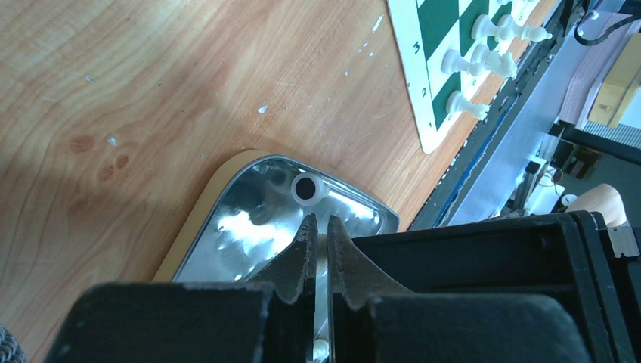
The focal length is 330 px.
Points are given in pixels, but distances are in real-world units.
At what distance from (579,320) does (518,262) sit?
0.024 m

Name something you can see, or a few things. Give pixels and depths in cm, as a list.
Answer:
- silver tray (242, 227): 14.1 cm

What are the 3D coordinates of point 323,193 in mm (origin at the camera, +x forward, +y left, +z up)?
(151, 1, -4)

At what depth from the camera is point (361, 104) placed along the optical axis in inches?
6.64

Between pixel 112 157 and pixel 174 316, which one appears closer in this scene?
pixel 174 316

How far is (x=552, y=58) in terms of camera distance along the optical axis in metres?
0.416

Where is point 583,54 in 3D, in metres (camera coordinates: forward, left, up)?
(0.613, -0.487, 0.248)

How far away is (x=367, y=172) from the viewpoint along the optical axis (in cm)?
20.8

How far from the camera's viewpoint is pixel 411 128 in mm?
225

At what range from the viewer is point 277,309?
3.5 centimetres

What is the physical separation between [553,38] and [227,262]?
45.7 centimetres

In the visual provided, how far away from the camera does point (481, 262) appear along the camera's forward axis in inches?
4.80

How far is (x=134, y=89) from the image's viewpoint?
88mm

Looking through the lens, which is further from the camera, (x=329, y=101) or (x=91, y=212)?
(x=329, y=101)

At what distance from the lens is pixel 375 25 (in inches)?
5.82

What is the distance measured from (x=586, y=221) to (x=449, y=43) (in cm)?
14.1

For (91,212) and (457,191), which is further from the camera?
(457,191)
